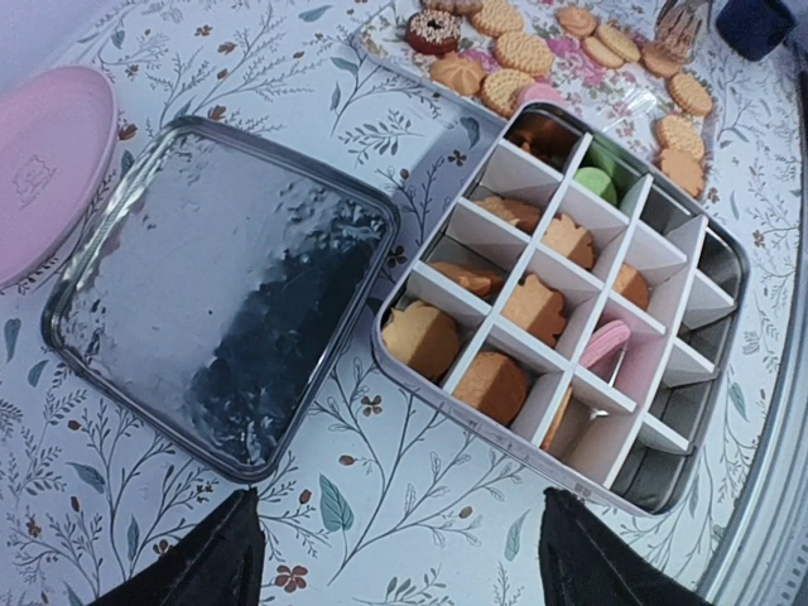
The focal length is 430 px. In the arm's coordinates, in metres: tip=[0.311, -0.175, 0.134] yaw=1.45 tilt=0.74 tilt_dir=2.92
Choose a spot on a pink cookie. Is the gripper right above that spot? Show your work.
Pink cookie: pixel (610, 337)
Where the gripper would land: (381, 463)
Error right in the picture ~ 0.113 m
Error up in the picture ~ 0.060 m
Picture right, in the arm's axes = (cos(yaw), sin(yaw)) = (cos(1.45), sin(1.45)) = (0.121, 0.993)
Picture up, in the arm's axes = (-sin(yaw), cos(yaw)) = (-0.993, 0.121)
Move = error right * picture right + error up * picture up = 0.113 * (0.121, 0.993) + 0.060 * (-0.993, 0.121) = (-0.046, 0.119) m
Goal = tip + move = (0.311, -0.175) + (-0.046, 0.119) = (0.265, -0.056) m
Distance to move = sqrt((-0.046)**2 + 0.119**2) = 0.128 m
Lined up (within 0.02 m)? 0.128 >= 0.02, so no
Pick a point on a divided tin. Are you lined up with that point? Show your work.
Divided tin: pixel (629, 438)
Where the gripper would land: (381, 463)
Error right in the picture ~ 0.116 m
Error up in the picture ~ 0.009 m
Picture right, in the arm's axes = (cos(yaw), sin(yaw)) = (cos(1.45), sin(1.45)) = (0.121, 0.993)
Picture up, in the arm's axes = (-sin(yaw), cos(yaw)) = (-0.993, 0.121)
Move = error right * picture right + error up * picture up = 0.116 * (0.121, 0.993) + 0.009 * (-0.993, 0.121) = (0.005, 0.116) m
Goal = tip + move = (0.311, -0.175) + (0.005, 0.116) = (0.316, -0.059) m
Distance to move = sqrt(0.005**2 + 0.116**2) = 0.116 m
Lined up (within 0.02 m)? 0.116 >= 0.02, so no
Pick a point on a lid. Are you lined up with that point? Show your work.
Lid: pixel (215, 293)
Where the gripper would land: (381, 463)
Error right in the picture ~ -0.098 m
Error up in the picture ~ 0.092 m
Picture right, in the arm's axes = (cos(yaw), sin(yaw)) = (cos(1.45), sin(1.45)) = (0.121, 0.993)
Picture up, in the arm's axes = (-sin(yaw), cos(yaw)) = (-0.993, 0.121)
Move = error right * picture right + error up * picture up = -0.098 * (0.121, 0.993) + 0.092 * (-0.993, 0.121) = (-0.103, -0.086) m
Goal = tip + move = (0.311, -0.175) + (-0.103, -0.086) = (0.208, -0.261) m
Distance to move = sqrt((-0.103)**2 + (-0.086)**2) = 0.134 m
Lined up (within 0.02 m)? 0.134 >= 0.02, so no
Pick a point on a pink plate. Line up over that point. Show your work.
Pink plate: pixel (59, 119)
Where the gripper would land: (381, 463)
Error right in the picture ~ -0.273 m
Error up in the picture ~ 0.239 m
Picture right, in the arm's axes = (cos(yaw), sin(yaw)) = (cos(1.45), sin(1.45)) = (0.121, 0.993)
Picture up, in the arm's axes = (-sin(yaw), cos(yaw)) = (-0.993, 0.121)
Move = error right * picture right + error up * picture up = -0.273 * (0.121, 0.993) + 0.239 * (-0.993, 0.121) = (-0.270, -0.242) m
Goal = tip + move = (0.311, -0.175) + (-0.270, -0.242) = (0.041, -0.417) m
Distance to move = sqrt((-0.270)**2 + (-0.242)**2) = 0.363 m
Lined up before moving (within 0.02 m)? 0.363 >= 0.02, so no
